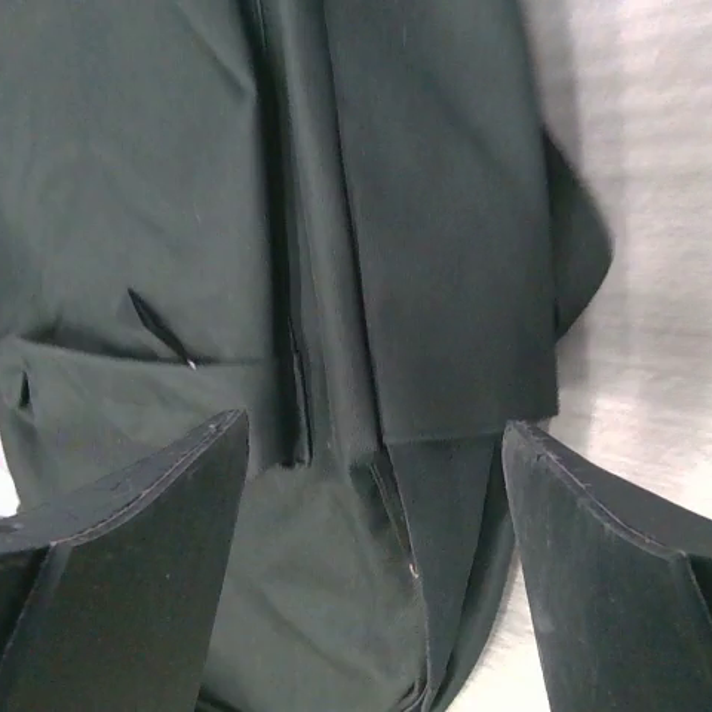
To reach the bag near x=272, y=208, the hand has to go left.
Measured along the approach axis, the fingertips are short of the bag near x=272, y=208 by 8.2 centimetres.
